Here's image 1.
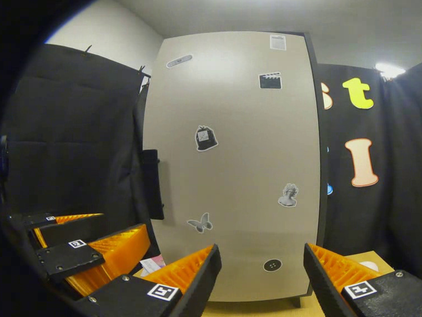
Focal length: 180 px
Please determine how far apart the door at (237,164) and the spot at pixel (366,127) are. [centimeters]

99.3 centimeters

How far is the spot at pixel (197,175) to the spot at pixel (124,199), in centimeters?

78.0 centimeters

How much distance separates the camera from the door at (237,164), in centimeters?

23.7 centimeters

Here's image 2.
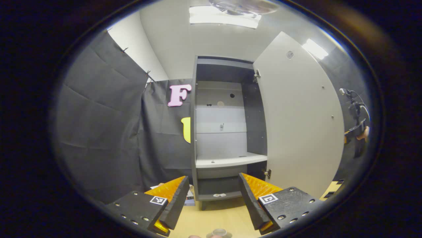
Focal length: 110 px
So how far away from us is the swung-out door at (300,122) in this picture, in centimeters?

27.8 centimeters

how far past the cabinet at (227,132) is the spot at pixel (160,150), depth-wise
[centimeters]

17.8 centimeters

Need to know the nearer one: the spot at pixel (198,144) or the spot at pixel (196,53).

The spot at pixel (198,144)

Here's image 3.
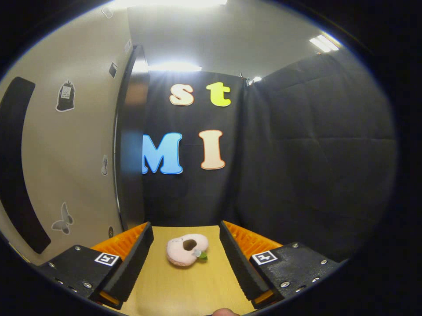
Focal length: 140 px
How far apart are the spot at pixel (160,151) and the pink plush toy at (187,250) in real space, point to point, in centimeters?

66.5 centimeters

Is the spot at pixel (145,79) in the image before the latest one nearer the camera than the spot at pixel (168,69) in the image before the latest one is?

Yes

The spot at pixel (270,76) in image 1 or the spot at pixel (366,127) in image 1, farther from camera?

The spot at pixel (366,127) in image 1

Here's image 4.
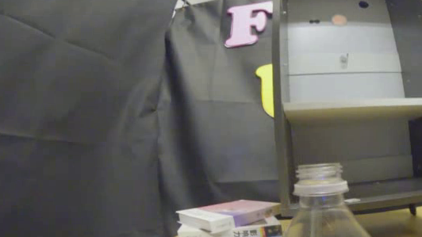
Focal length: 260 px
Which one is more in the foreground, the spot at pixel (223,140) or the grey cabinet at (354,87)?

The grey cabinet at (354,87)

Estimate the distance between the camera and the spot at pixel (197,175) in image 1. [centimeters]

24.1 centimeters

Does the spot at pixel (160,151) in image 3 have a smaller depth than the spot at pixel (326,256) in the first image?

No

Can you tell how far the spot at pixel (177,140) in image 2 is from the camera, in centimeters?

100.5 centimeters

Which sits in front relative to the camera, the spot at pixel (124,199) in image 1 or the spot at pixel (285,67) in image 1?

The spot at pixel (285,67) in image 1

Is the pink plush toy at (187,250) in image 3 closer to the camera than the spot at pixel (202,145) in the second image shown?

Yes

